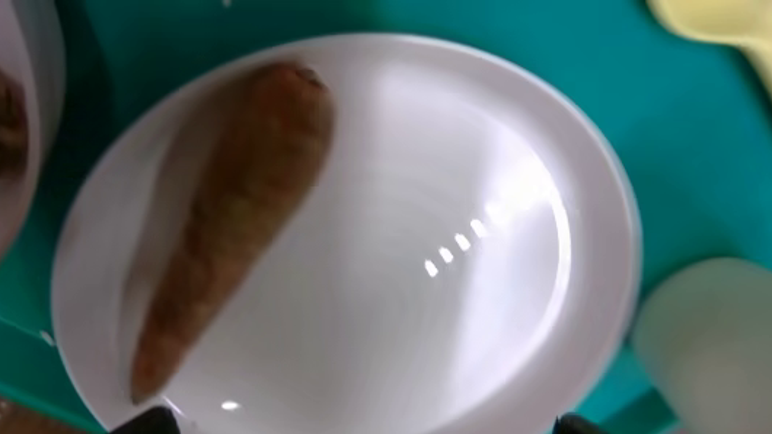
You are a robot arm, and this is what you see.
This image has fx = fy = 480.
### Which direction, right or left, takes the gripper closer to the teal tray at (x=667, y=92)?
right

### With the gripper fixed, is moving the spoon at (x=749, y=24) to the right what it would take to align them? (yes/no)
No

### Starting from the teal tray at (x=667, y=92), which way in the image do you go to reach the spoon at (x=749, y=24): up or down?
up

